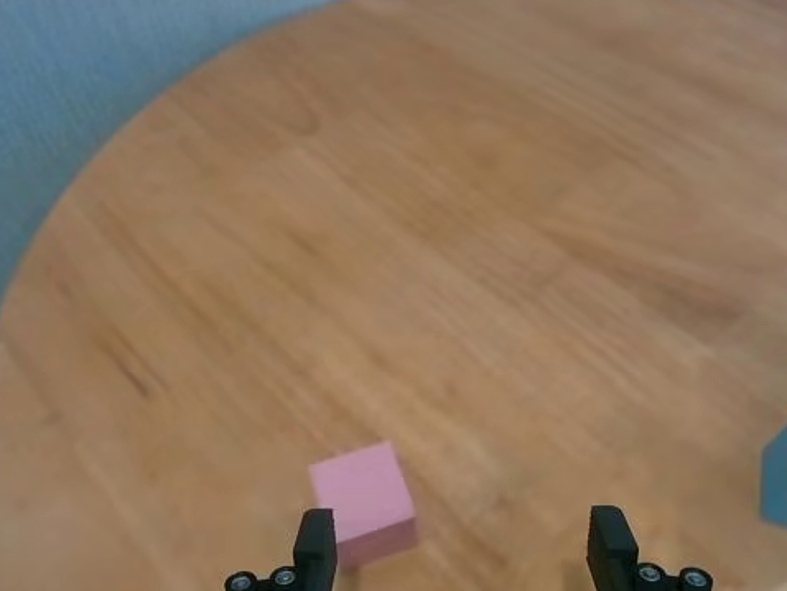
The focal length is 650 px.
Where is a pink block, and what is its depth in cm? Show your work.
Position in the image: (361, 502)
Edges: (347, 453), (384, 555)
Span in pixels = √((384 - 347)² + (555 - 453)²) = 109 px
Physical span ≈ 3.8 cm
Distance = focal length · physical span / span in pixels = 650 · 3.8 / 109 = 22.7 cm
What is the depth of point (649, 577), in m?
0.147
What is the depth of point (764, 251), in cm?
31.0
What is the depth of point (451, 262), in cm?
31.1
